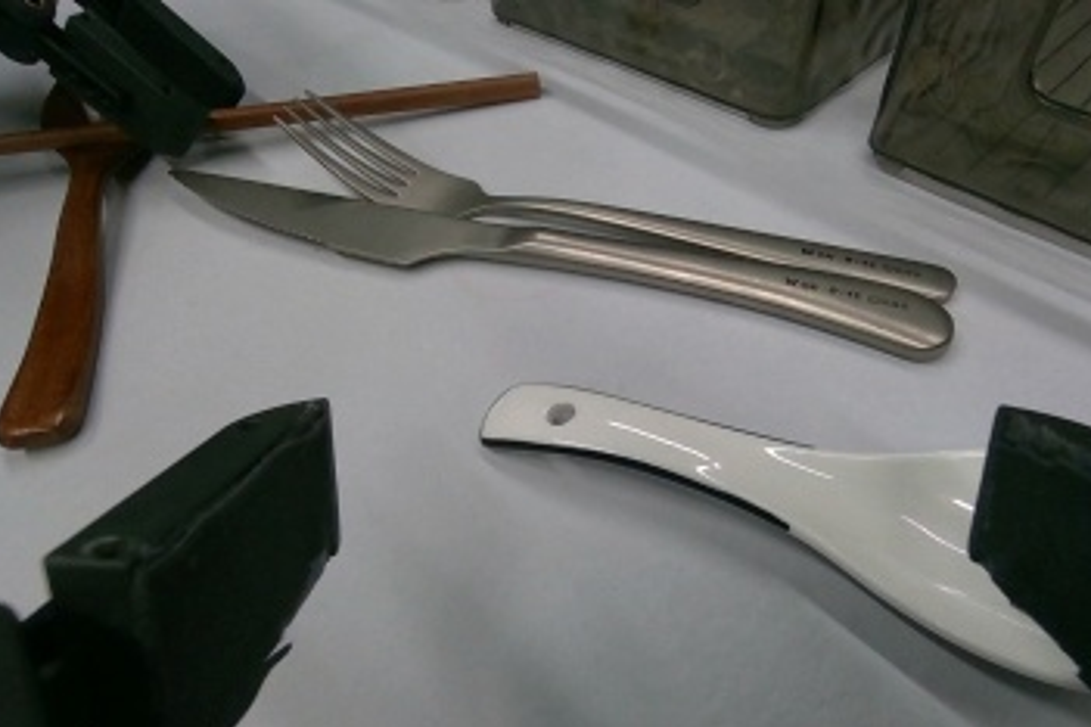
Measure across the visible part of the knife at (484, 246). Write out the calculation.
True size ≈ 21.5 cm
Edge pixels: (199, 195), (952, 331)
Size in the image = √((952 − 199)² + (331 − 195)²) = 765 px
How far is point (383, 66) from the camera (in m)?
0.264
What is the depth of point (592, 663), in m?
0.117
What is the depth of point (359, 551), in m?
0.135
